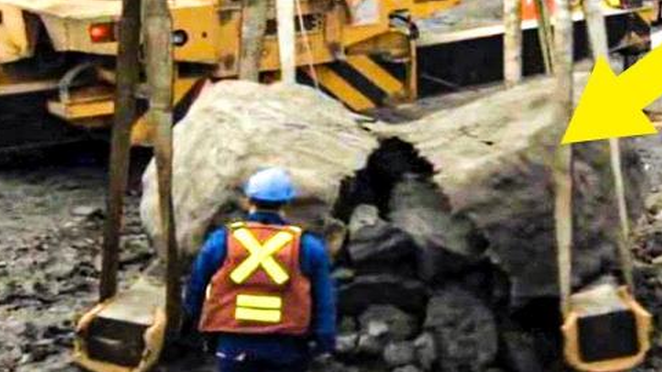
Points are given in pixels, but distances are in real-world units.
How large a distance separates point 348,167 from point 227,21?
291 centimetres

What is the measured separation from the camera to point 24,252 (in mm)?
10423

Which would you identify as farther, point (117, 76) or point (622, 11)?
point (622, 11)

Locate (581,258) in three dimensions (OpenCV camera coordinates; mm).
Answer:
(1149, 331, 8531)

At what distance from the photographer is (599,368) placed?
27.1 feet

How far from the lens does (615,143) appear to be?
8.52m

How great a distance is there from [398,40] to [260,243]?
5.60 m

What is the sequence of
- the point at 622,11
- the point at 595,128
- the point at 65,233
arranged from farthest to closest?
the point at 622,11 > the point at 65,233 > the point at 595,128

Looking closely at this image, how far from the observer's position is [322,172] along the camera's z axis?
8.55 meters

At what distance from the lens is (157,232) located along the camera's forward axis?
29.0 ft

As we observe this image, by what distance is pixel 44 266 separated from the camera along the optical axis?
33.1 ft

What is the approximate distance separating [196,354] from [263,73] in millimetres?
3328

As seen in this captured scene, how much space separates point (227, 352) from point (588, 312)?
6.36 ft

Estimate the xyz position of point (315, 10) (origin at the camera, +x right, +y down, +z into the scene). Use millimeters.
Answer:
(-95, -1107, 11771)

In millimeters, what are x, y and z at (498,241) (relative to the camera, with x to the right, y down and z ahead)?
(753, 250, 8344)

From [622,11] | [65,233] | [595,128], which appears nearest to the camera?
[595,128]

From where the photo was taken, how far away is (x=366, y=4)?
12.0 metres

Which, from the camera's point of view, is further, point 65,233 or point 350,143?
point 65,233

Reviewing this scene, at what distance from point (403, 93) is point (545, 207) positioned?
418 cm

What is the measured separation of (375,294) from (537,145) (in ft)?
3.31

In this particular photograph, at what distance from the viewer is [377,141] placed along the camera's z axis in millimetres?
9046

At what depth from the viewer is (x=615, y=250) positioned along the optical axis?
8.68m
